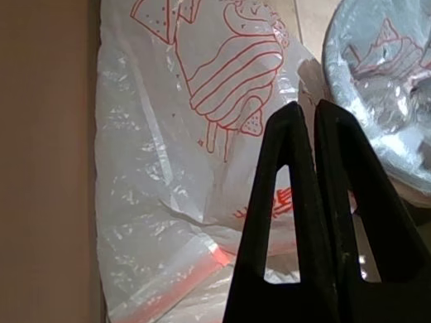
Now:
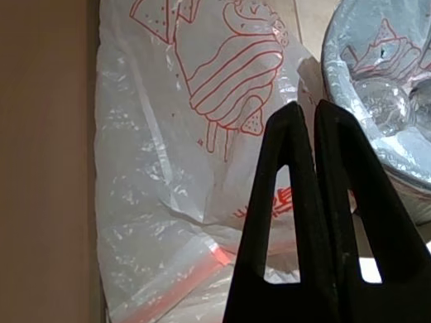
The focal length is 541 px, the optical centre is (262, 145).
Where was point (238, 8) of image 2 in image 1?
[239, 9]
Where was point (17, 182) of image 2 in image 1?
[17, 182]
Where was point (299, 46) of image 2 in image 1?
[299, 47]
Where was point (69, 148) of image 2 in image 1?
[70, 148]
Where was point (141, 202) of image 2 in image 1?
[141, 202]
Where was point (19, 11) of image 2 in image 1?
[19, 11]
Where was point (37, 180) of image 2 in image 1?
[37, 180]
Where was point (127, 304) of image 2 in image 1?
[126, 304]
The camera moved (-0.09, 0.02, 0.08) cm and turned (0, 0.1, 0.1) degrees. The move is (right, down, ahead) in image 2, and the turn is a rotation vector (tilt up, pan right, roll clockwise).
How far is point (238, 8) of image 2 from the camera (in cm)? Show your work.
Same point in image 1: (239, 9)
Lens distortion: small
Corrected for the turn = (239, 9) rotated by (0, -0.1, -0.1) degrees = (238, 9)
Disparity in y = 9 − 8 = 1 px, too small to triangulate
Estimated depth ≈ 62.6 cm
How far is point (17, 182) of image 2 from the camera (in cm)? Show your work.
Same point in image 1: (17, 182)
Lens distortion: small
Corrected for the turn = (17, 182) rotated by (0, -0.1, -0.1) degrees = (16, 182)
Disparity in x = 16 − 17 = -1 px, too small to triangulate
Estimated depth ≈ 39.9 cm
